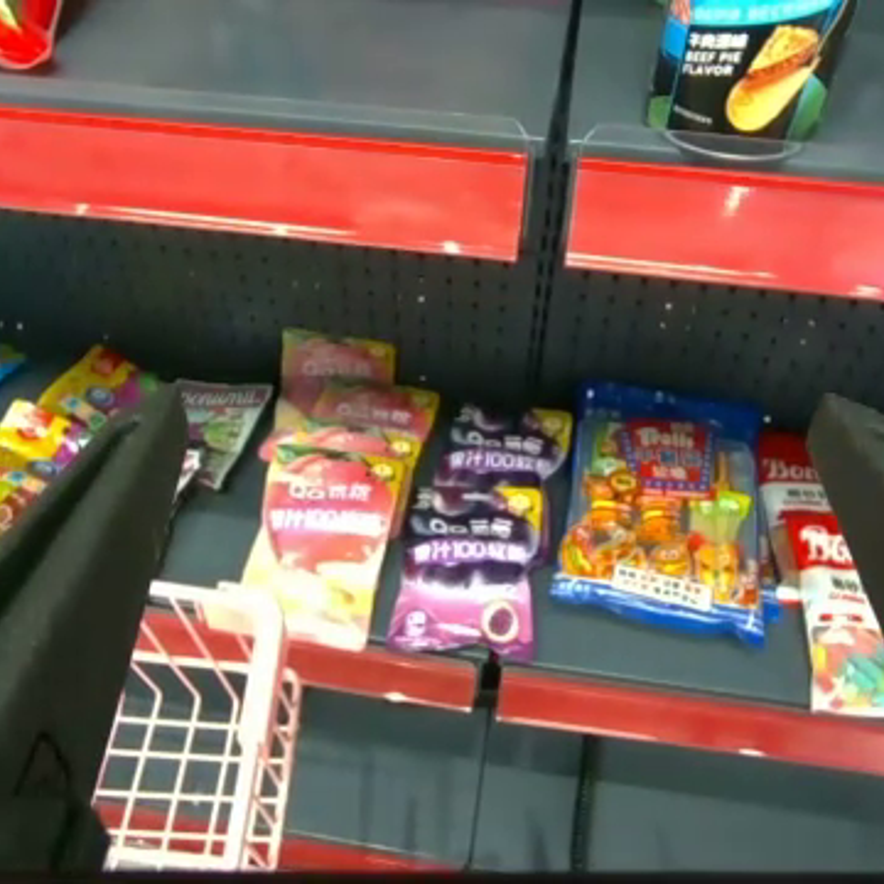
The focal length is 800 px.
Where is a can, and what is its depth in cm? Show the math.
Pixel: (747, 52)
Opposite edges: (659, 56), (833, 72)
Size in the image = sqrt((833 - 659)^2 + (72 - 56)^2) = 175 px
Real size: about 5.9 cm
Depth = focal length * real size / size in the image = 800 * 5.9 / 175 = 27.0 cm
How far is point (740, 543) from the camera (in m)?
0.633
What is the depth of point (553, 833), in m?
0.877
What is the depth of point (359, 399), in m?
0.750
